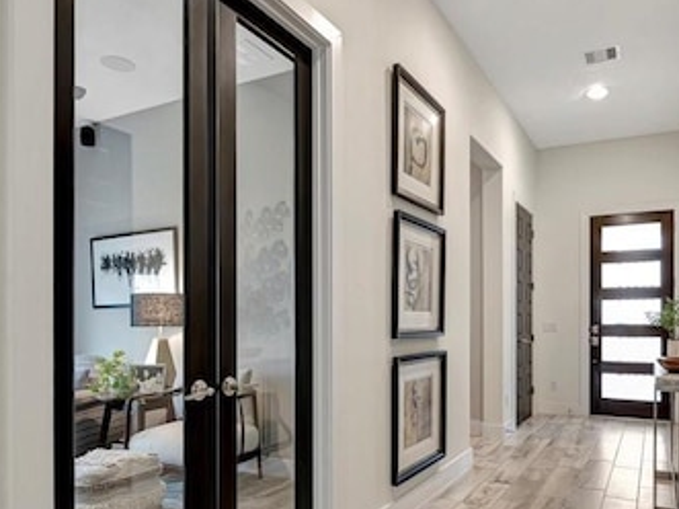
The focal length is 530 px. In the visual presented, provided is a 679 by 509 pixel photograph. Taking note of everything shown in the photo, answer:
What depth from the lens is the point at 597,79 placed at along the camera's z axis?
4.44m

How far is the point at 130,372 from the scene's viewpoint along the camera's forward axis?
1580 mm

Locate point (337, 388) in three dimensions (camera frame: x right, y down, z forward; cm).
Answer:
(0, 58, 222)

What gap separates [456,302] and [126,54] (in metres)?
2.52

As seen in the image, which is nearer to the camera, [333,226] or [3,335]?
[3,335]

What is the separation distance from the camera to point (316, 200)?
229 centimetres

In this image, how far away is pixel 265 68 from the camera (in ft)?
7.21

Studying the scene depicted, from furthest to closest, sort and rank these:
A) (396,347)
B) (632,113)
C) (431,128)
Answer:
(632,113), (431,128), (396,347)

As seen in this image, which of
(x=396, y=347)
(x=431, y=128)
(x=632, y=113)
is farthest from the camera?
(x=632, y=113)

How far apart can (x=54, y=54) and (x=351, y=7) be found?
157cm

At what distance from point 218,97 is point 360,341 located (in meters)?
1.18

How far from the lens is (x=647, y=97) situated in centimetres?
473

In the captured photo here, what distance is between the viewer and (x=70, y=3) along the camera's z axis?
4.95 ft

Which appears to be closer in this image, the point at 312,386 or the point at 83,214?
the point at 83,214

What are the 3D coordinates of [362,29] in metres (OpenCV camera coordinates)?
(0.13, -1.04, 2.70)

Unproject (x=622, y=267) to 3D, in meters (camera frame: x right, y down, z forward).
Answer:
(3.19, 0.16, 5.65)

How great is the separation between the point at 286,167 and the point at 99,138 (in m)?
0.81

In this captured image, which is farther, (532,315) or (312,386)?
(532,315)

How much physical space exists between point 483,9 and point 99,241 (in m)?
3.00

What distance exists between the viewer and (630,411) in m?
5.38

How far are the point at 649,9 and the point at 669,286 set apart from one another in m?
3.10

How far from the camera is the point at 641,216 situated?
220 inches

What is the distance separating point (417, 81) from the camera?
3.25 meters
